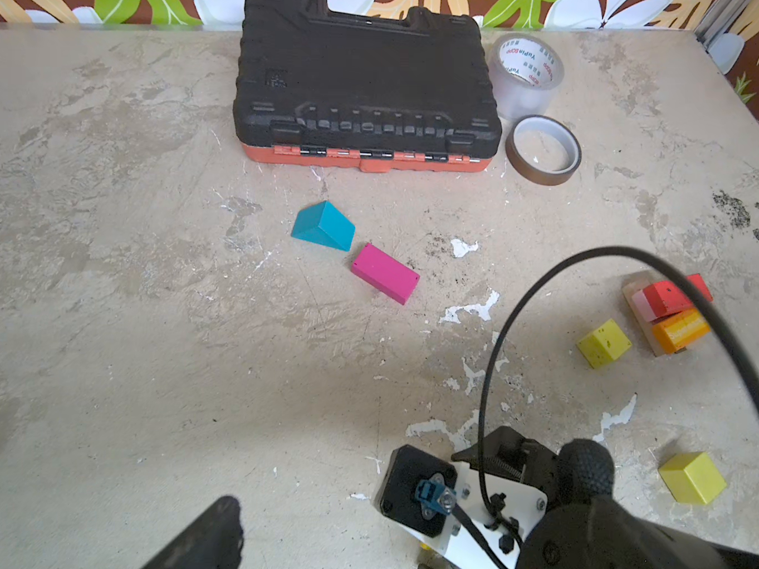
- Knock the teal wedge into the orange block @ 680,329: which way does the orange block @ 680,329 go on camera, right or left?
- Right
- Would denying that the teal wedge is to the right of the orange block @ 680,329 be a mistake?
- No
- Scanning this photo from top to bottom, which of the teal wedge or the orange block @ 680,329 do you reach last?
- The orange block
